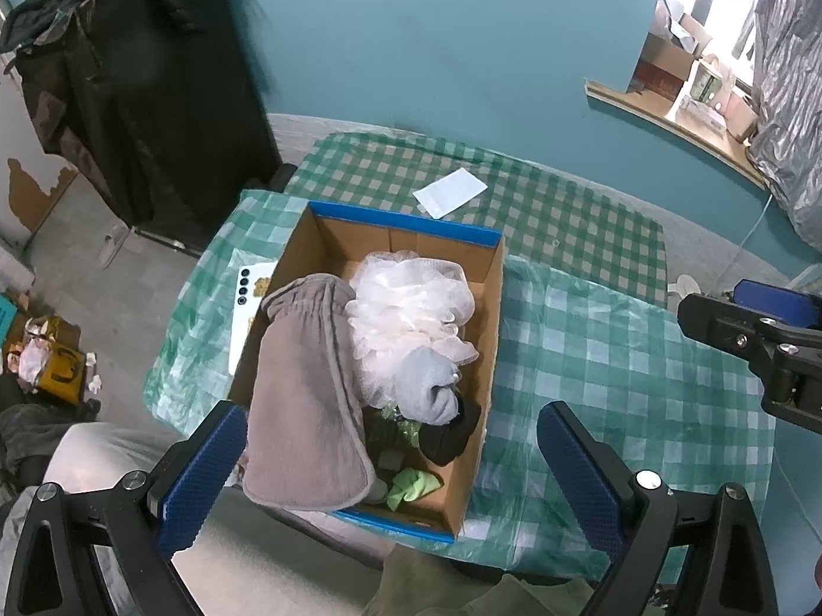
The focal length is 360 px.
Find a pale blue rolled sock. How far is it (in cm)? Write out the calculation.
Pixel: (427, 383)
Opposite edges: (425, 423), (426, 347)
Size in the image = sqrt((426 - 425)^2 + (423 - 347)^2) = 76 px
Physical size: about 6.1 cm
Distance = focal length * physical size / size in the image = 360 * 6.1 / 76 = 28.9 cm
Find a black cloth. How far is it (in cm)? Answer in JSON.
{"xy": [451, 433], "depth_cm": 30.4}
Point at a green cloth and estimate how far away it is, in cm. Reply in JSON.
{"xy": [409, 482], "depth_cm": 33.0}
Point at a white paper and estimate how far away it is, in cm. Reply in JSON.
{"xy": [449, 192], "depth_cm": 96.5}
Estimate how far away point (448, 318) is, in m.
0.325
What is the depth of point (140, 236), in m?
1.429
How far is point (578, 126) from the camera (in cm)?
77.2
